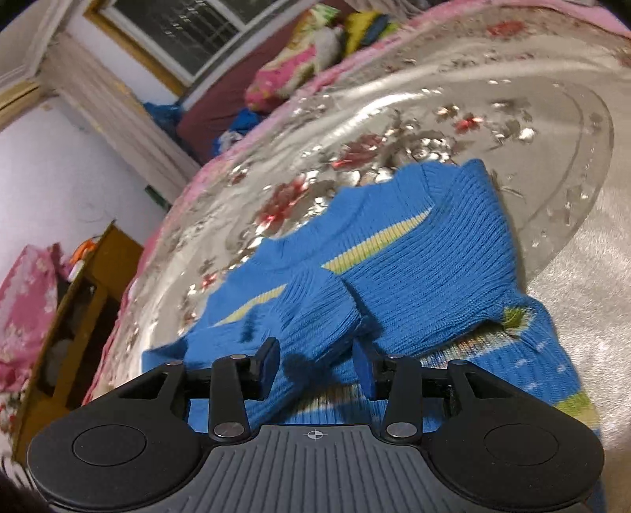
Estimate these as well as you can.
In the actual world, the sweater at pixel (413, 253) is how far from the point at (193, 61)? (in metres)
2.557 m or so.
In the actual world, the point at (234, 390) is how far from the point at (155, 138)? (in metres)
2.412 m or so.
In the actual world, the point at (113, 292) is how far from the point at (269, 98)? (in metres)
1.316 m or so.
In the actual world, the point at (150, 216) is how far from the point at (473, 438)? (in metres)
2.558 m or so.
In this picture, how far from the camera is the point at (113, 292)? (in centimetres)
Its depth is about 120.0 cm.
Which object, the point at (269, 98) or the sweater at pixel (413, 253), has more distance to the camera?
That would be the point at (269, 98).
